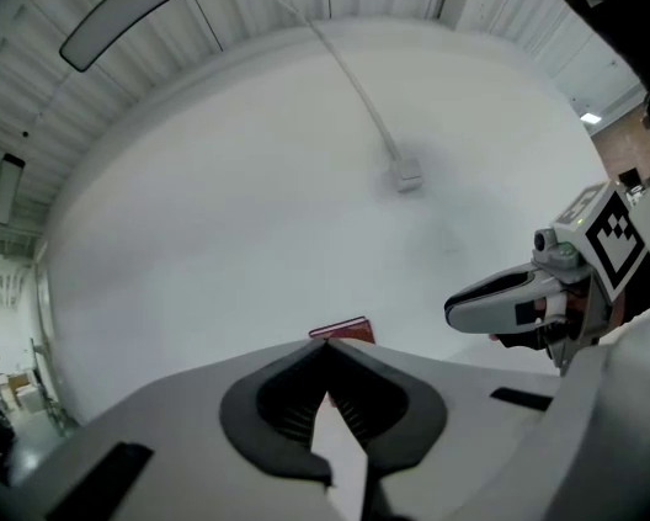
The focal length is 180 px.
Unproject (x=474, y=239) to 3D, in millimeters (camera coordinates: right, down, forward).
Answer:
(461, -59, 478)

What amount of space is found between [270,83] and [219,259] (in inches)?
28.97

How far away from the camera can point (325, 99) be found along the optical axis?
1.768 feet

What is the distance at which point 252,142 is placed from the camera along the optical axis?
548mm

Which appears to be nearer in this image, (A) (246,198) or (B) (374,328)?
(B) (374,328)

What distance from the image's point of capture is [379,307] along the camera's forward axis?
49.3 centimetres

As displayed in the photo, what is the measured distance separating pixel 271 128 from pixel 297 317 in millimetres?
628

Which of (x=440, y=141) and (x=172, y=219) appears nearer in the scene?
(x=440, y=141)

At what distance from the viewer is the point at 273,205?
529 mm

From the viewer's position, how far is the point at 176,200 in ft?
1.84

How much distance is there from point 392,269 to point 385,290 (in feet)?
0.20

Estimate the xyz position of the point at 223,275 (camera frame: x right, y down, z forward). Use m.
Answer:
(-0.311, 0.048, 0.531)

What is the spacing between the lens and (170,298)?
1.781 feet

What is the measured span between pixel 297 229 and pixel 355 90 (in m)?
0.58

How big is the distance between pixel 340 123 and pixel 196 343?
2.886 feet

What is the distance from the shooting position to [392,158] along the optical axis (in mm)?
510

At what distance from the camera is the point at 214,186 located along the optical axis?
0.55 meters

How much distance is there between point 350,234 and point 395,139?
0.36 metres

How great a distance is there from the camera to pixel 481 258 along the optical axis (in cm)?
47.4

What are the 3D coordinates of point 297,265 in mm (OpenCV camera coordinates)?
(-77, 14, 515)
